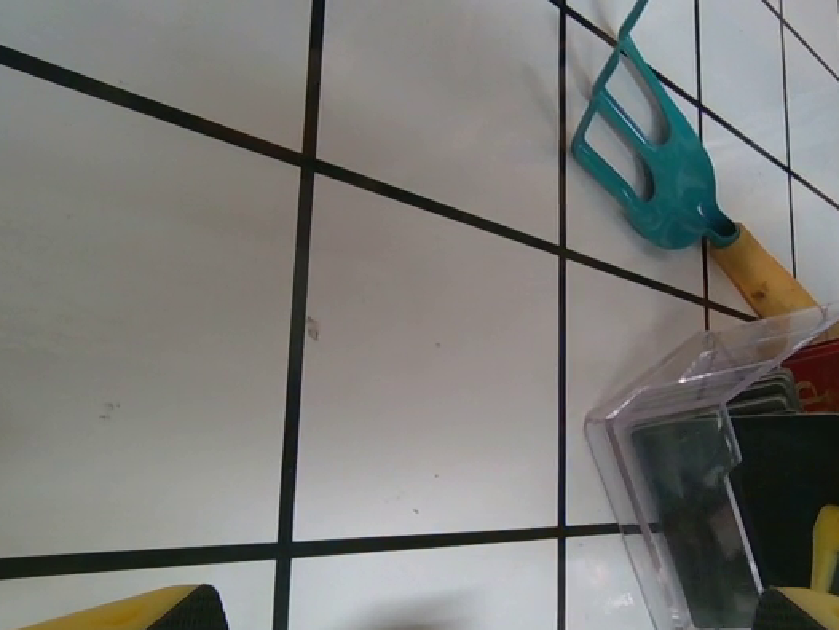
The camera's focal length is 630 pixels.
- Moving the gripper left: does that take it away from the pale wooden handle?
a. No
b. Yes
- b
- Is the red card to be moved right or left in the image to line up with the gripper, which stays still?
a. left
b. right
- a
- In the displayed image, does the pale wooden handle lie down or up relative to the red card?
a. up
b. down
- a
